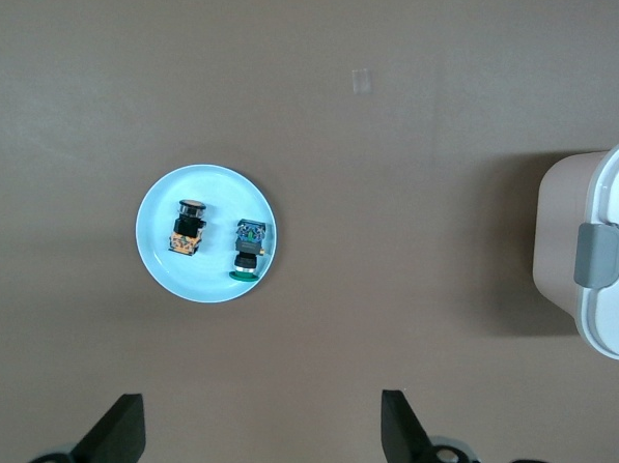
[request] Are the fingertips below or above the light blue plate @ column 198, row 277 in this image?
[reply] Below.
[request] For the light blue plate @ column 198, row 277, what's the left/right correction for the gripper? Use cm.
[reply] Left by 11.7 cm.
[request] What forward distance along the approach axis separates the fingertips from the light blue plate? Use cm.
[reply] 38.8 cm.
